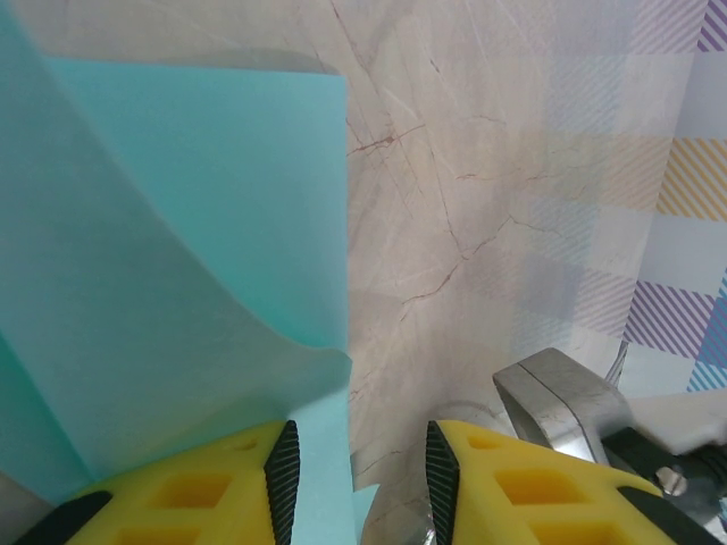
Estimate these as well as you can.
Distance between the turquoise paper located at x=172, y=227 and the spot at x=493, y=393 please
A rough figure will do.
176 millimeters
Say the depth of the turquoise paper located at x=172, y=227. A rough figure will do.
64 millimeters
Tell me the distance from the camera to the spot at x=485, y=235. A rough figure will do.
153 millimeters
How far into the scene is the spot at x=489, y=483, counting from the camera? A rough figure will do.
65 millimeters
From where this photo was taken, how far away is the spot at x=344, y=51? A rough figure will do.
84 millimeters
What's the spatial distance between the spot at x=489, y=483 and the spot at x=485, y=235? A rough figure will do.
102 millimeters
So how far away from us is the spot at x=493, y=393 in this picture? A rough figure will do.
203 millimeters
